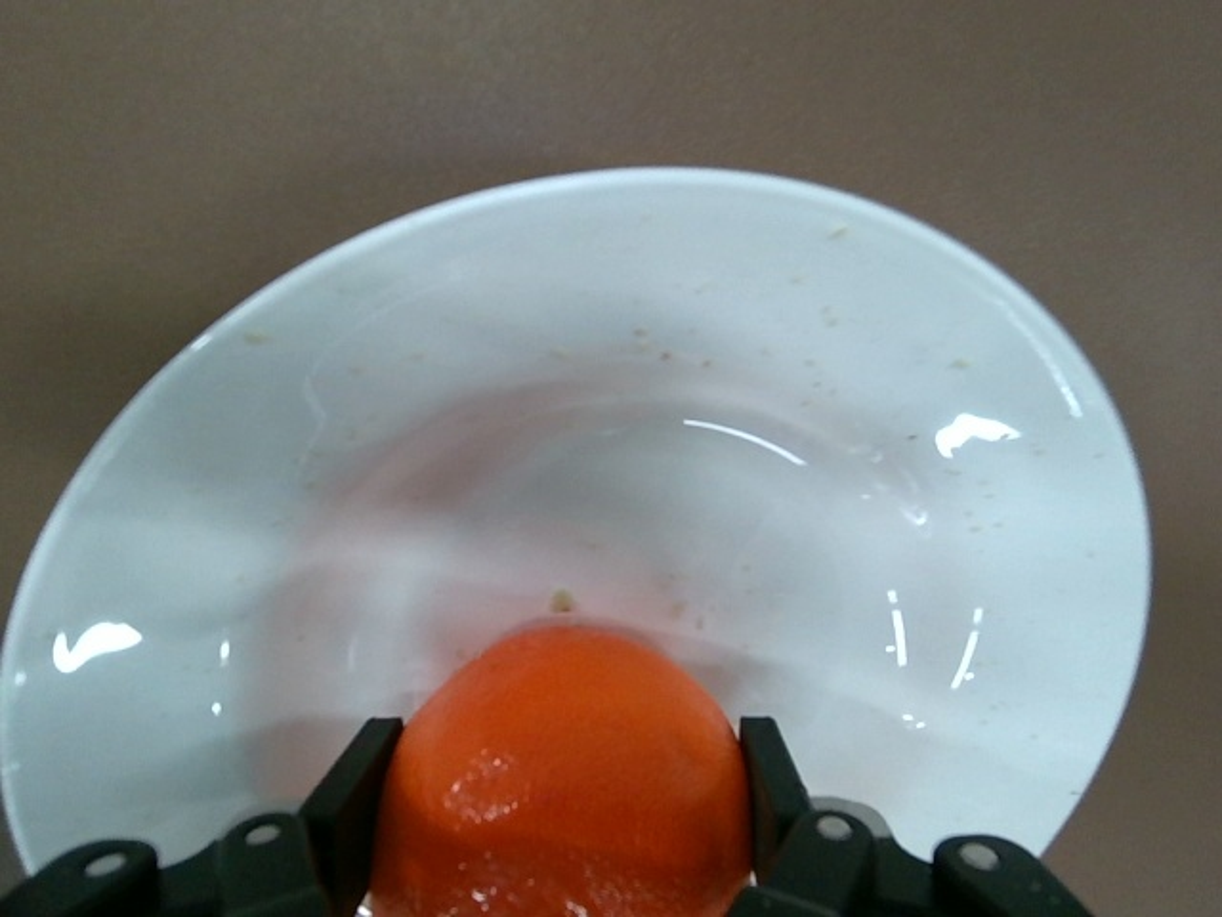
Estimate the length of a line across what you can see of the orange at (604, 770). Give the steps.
Physical size: about 6.2 cm
Edge pixels: (390, 770), (743, 770)
Apparent size = 743 - 390 = 353 px
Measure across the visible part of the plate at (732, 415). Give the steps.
Physical size: about 18.8 cm
Edge pixels: (48, 522), (1142, 505)
Apparent size = sqrt((1142 - 48)^2 + (522 - 505)^2) = 1094 px
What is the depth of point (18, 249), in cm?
12.2
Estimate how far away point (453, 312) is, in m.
0.115
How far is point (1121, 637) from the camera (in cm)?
15.4
